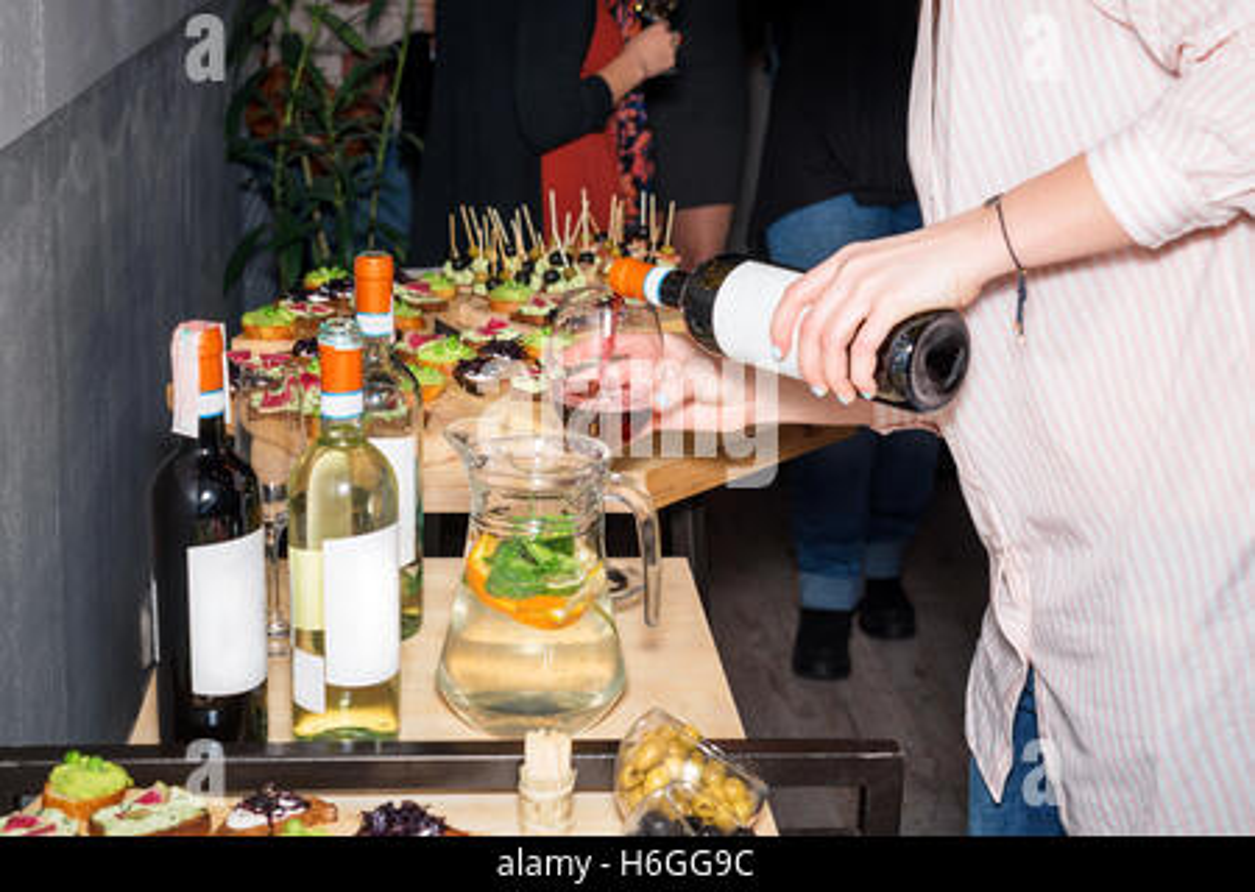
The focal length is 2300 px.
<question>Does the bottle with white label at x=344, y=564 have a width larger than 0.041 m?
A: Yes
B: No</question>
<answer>A</answer>
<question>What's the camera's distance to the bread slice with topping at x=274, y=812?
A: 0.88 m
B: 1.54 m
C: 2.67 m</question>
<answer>B</answer>
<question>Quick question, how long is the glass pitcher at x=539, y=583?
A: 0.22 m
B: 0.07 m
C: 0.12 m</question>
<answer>A</answer>
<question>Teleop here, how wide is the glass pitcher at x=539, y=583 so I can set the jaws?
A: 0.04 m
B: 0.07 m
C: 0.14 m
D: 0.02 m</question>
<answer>C</answer>
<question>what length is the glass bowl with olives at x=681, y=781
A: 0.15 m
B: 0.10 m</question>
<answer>B</answer>
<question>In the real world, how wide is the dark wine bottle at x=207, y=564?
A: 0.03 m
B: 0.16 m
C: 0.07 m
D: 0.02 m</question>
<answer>C</answer>
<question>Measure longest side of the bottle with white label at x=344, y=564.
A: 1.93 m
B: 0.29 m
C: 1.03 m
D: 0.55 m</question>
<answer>B</answer>
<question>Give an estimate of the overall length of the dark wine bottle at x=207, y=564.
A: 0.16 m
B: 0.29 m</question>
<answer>B</answer>
